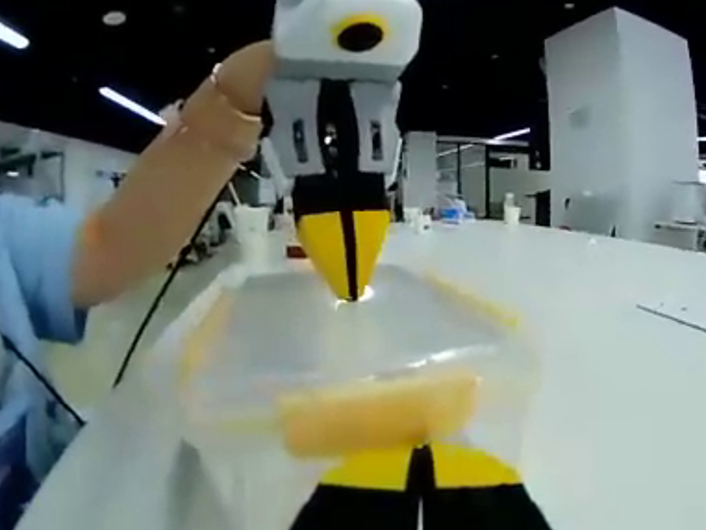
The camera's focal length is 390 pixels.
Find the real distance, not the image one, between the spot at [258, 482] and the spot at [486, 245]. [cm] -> 95
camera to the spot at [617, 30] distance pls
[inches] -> 84
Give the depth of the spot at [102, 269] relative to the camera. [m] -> 0.32
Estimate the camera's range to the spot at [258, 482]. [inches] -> 7
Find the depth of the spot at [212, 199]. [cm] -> 31
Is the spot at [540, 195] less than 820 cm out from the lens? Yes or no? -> yes
